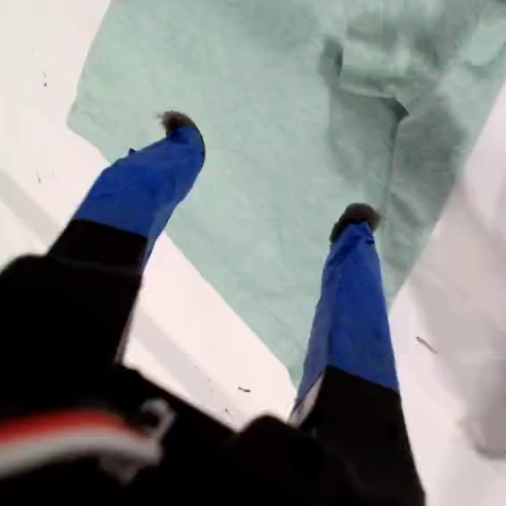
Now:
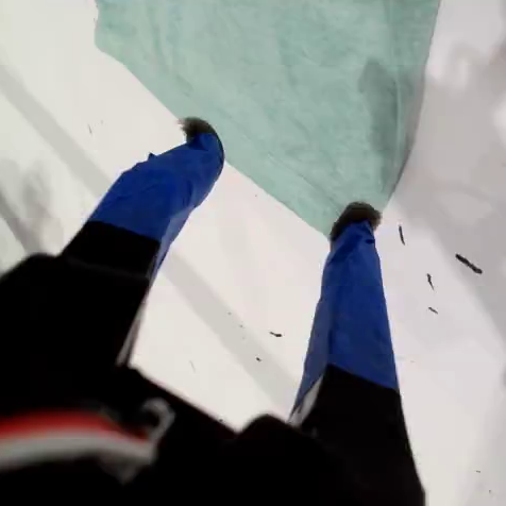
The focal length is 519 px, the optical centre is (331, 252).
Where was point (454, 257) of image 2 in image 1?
[415, 338]
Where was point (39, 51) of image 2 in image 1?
out of view
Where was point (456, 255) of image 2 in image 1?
[417, 337]
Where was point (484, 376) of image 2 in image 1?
[442, 437]
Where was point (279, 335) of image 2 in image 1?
[247, 390]
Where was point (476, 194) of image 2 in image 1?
[439, 286]
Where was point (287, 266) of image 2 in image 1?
[257, 329]
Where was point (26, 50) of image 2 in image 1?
out of view
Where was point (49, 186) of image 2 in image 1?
out of view
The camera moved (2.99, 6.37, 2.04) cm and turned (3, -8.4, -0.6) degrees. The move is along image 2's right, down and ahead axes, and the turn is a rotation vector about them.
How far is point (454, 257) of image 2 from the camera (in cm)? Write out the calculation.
Match in image 1: (415, 338)
Lens distortion: small
With the camera's turn undone = (415, 338) rotated by (-3, 8.4, 0.6) degrees = (496, 371)
Disparity in y = 371 - 257 = 114 px
Pixels from centre = 371 - 252 = 119 px
Depth = (focal length * move down - pixels from centre * move ahead) / disparity = (519 * 6.37 - 119 * 2.04) / 114 = (3306.03 - 242.76) / 114 = 3063.27 / 114 = 26.9 cm
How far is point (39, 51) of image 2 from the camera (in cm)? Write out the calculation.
Match in image 1: out of view, so can't triangulate
Estimated depth ~ 44.3 cm
